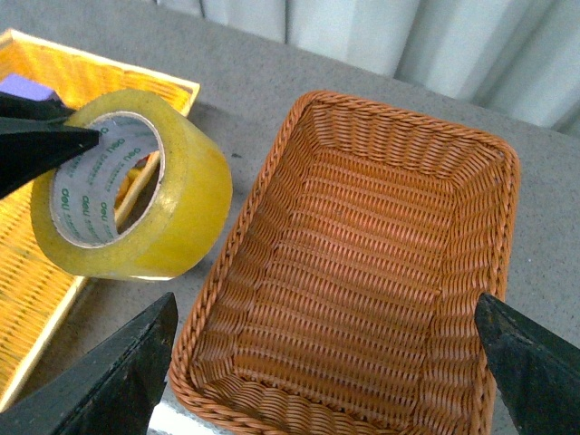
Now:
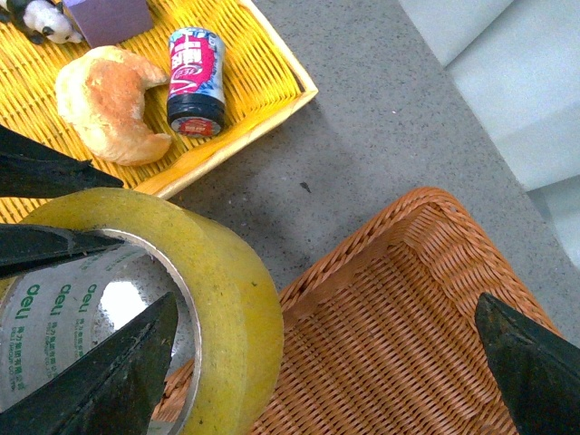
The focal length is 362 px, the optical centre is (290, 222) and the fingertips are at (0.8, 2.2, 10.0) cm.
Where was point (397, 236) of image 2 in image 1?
[315, 145]
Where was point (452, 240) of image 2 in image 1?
[348, 118]
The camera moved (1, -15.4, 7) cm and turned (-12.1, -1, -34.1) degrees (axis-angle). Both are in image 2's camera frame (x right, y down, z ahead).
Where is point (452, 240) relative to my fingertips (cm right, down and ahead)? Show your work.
Same point in image 1: (348, 118)
Lens distortion: small
Without the rotation = (348, 118) rotated by (12.1, 1, 34.1) degrees = (434, 91)
Disparity in y = 91 − 240 = -149 px
Pixels from centre = 91 − 222 = -131 px
Depth = (focal length × move down − pixels from centre × move ahead) ÷ disparity = (362 × (-15.4) − (-131) × 7) ÷ (-149) = (-5574.8 − (-917)) ÷ (-149) = -4657.8 ÷ (-149) = 31.3 cm
Right of the camera = (x − centre x) × depth ÷ focal length = (452 − 290) × 31.3 ÷ 362 = 14.0 cm
Down from the camera = (y − centre y) × depth ÷ focal length = (240 − 222) × 31.3 ÷ 362 = 1.6 cm
Offset = (right, down, depth) − fingertips = (14.0, 1.6, 31.3) − (0.8, 2.2, 10.0) = (13.2, -0.6, 21.3) cm
Between the fingers? no
